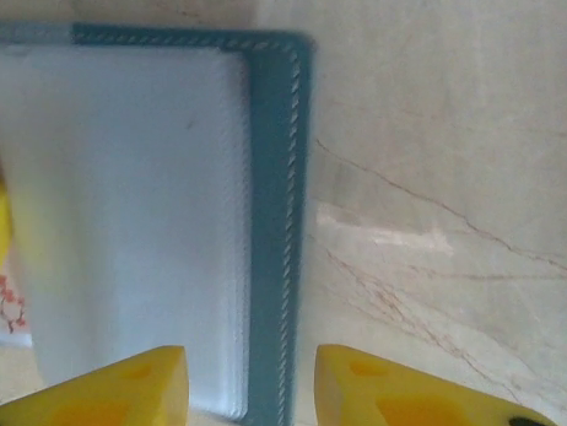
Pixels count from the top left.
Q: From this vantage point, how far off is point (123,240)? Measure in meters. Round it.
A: Looks like 0.12 m.
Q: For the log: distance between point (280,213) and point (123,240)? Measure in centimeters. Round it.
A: Approximately 4 cm.
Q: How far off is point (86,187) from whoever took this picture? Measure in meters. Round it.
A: Approximately 0.12 m.
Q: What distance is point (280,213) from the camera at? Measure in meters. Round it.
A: 0.12 m from the camera.
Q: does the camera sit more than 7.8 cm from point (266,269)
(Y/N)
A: Y.
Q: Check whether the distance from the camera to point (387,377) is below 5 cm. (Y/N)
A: N.
